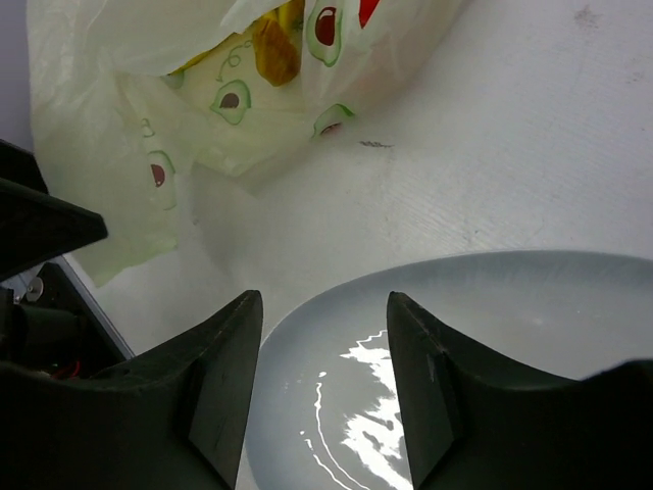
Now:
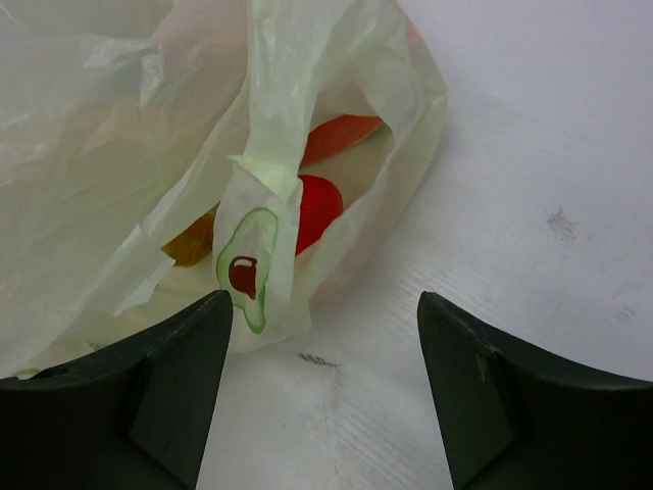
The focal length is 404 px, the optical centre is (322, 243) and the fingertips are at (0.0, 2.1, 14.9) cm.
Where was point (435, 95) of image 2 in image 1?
out of view
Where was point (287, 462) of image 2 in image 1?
[348, 217]
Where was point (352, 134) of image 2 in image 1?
out of view
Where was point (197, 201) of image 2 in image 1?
out of view
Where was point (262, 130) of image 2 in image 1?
out of view
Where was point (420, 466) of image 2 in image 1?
[453, 208]
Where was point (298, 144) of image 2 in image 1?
out of view
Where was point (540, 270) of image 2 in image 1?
[563, 56]
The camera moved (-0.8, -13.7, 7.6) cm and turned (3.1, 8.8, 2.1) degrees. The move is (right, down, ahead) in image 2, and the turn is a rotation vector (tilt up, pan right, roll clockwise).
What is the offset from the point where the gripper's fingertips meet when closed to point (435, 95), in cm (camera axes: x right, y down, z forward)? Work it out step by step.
In image 1: out of view, so can't triangulate
Depth by eye ≈ 22.2 cm
Right of the camera = (x - centre x) × depth / focal length = (435 - 322) × 22.2 / 404 = 6.2 cm
Down from the camera = (y - centre y) × depth / focal length = (95 - 243) × 22.2 / 404 = -8.1 cm
Offset = (right, down, depth) - fingertips = (6.2, -8.1, 22.2) - (0.0, 2.1, 14.9) = (6.2, -10.2, 7.3) cm
Between the fingers? no
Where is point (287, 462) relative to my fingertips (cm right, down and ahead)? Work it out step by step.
In image 1: (348, 217)
Lens distortion: small
With the camera's turn undone = (348, 217) rotated by (-3.1, -8.8, -2.1) degrees = (285, 239)
Parallax in y = 239 - 462 = -223 px
Pixels from centre = 239 - 243 = -4 px
Depth = (focal length × move down - pixels from centre × move ahead) / parallax = (404 × (-13.7) - (-4) × 7.6) / (-223) = (-5534.8 - (-30.4)) / (-223) = -5504.4 / (-223) = 24.7 cm
Right of the camera ≈ -2.2 cm
Down from the camera ≈ 13.6 cm
Offset = (right, down, depth) - fingertips = (-2.2, 13.6, 24.7) - (0.0, 2.1, 14.9) = (-2.2, 11.5, 9.8) cm
Between the fingers? no
